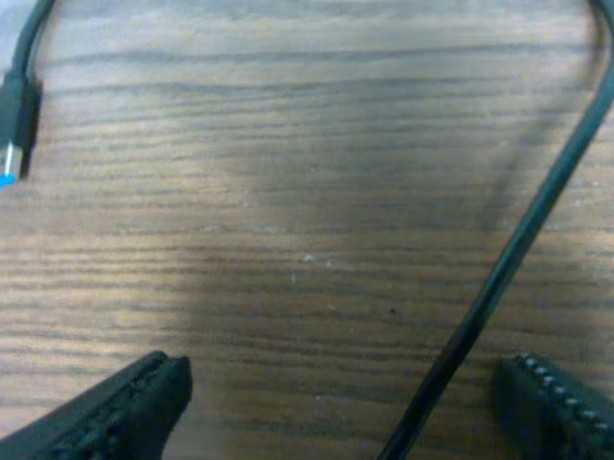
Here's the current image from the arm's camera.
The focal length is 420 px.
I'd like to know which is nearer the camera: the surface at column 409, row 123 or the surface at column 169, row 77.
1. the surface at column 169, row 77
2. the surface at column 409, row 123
2. the surface at column 409, row 123
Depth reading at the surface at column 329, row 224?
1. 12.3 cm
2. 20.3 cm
1. 12.3 cm
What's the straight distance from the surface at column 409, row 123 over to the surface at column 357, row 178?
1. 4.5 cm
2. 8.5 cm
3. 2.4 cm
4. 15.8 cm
3. 2.4 cm
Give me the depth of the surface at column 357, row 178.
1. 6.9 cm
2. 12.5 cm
2. 12.5 cm
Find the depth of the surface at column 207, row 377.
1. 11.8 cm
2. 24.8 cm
1. 11.8 cm
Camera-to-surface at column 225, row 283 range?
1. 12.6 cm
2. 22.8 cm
1. 12.6 cm
